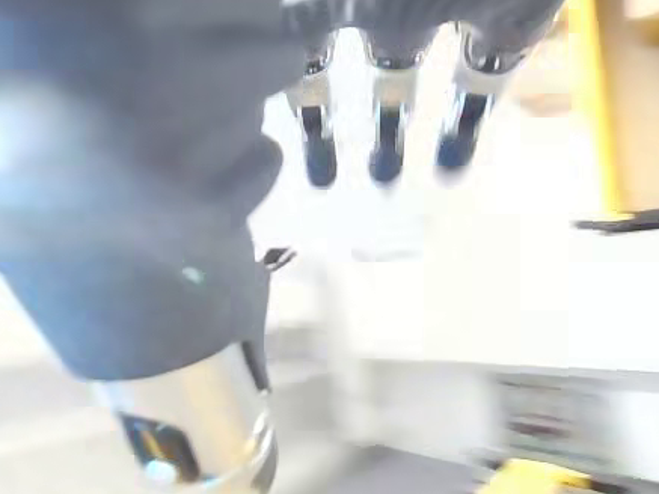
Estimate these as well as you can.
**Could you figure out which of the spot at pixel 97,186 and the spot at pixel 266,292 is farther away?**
the spot at pixel 266,292

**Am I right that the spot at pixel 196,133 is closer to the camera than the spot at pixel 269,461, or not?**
yep

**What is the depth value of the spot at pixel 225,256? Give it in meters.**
approximately 0.061 meters

